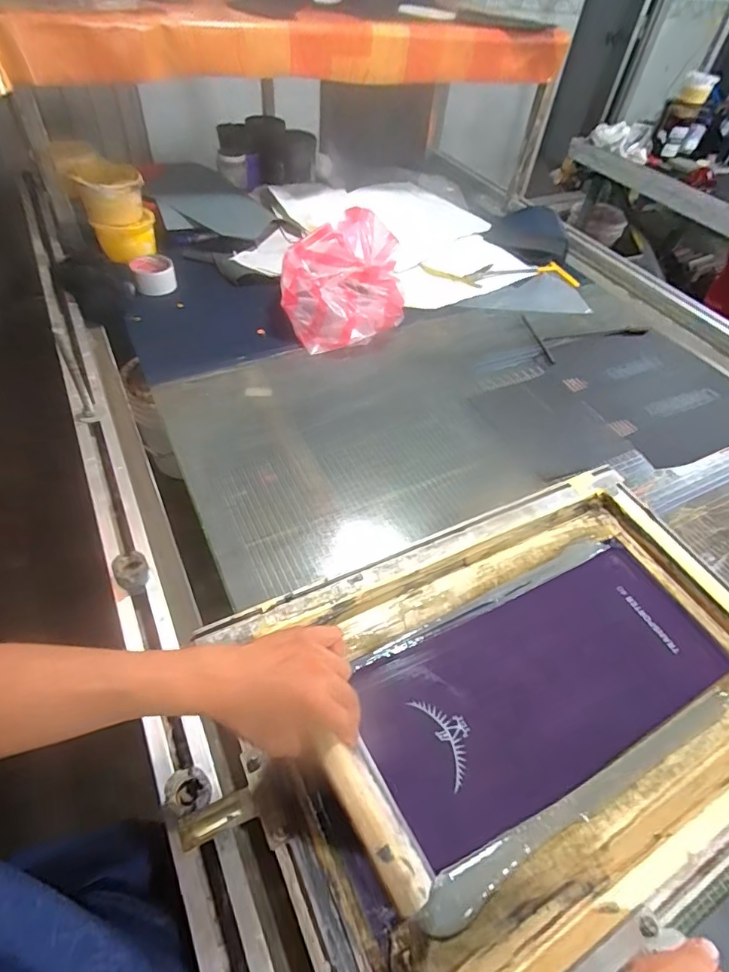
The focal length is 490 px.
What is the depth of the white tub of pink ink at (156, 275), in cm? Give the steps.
Endpoints: (131, 273), (175, 274)
Actual span: about 9.7 cm
Apparent span = sqrt((175 - 131)^2 + (274 - 273)^2) = 44 px
Distance from the camera = focal length * actual span / apparent span = 490 * 9.7 / 44 = 108.0 cm
